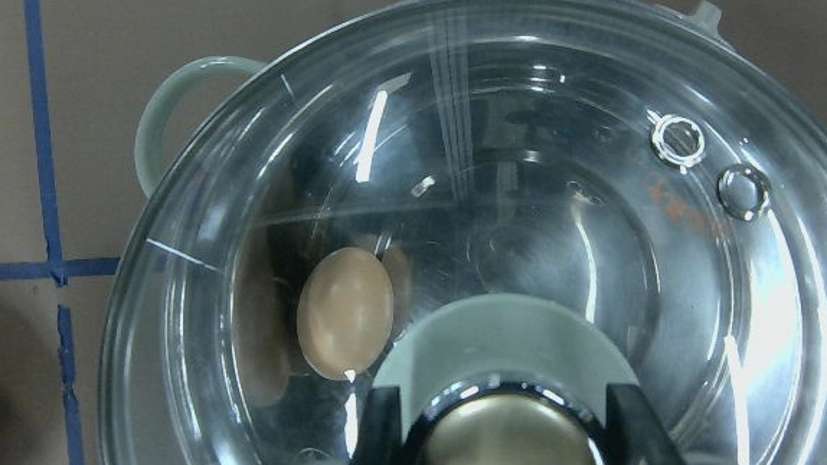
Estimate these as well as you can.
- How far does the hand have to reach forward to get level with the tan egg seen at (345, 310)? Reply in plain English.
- Approximately 12.0cm.
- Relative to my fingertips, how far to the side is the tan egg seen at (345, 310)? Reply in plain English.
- 5.8cm left, more or less.
